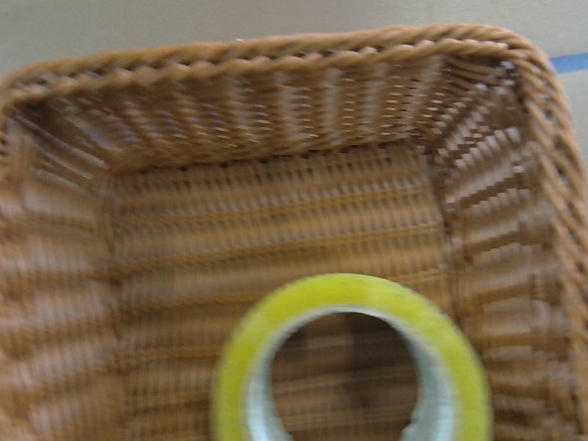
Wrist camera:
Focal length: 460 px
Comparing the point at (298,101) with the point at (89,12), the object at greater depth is the point at (89,12).
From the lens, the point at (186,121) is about 21.5 cm away.
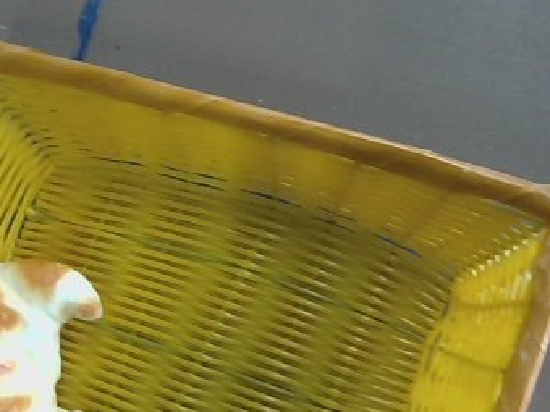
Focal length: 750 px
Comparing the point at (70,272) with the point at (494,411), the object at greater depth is the point at (70,272).
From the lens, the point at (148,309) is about 36.9 cm away.
